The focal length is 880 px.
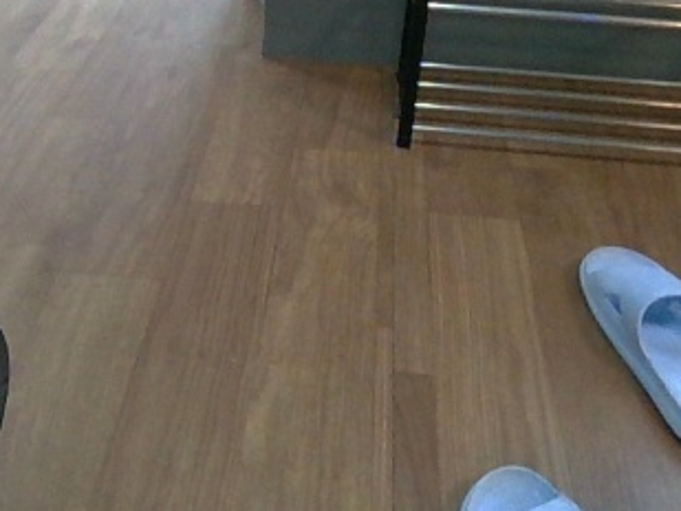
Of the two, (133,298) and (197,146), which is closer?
(133,298)

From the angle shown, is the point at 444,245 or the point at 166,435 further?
the point at 444,245

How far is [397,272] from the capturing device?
89.4 centimetres

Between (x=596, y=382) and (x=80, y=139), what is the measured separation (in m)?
0.66

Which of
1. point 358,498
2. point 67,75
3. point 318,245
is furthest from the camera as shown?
point 67,75

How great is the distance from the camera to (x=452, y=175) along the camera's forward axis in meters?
1.04

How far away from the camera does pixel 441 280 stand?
2.918ft

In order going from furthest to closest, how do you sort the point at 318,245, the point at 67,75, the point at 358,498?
the point at 67,75, the point at 318,245, the point at 358,498

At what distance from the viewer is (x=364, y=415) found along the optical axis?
2.480ft

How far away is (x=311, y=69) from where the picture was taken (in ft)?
4.13

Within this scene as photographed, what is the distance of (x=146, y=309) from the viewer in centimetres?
83.5

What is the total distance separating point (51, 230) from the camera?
0.92 meters

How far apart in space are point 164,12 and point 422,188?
24.91 inches

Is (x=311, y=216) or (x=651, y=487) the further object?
(x=311, y=216)

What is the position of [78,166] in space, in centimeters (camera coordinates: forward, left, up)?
(102.3, 31.2, 10.6)

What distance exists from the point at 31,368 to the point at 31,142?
1.291 ft

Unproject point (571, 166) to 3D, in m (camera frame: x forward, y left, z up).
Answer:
(1.078, -0.278, 0.110)

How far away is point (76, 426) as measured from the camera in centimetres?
72.5

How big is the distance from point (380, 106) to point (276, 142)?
0.559ft

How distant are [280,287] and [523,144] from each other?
408mm

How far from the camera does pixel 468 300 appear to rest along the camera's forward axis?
2.857 ft

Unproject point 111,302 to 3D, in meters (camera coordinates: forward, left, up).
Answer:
(0.837, 0.219, -0.045)

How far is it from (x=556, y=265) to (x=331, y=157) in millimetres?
297
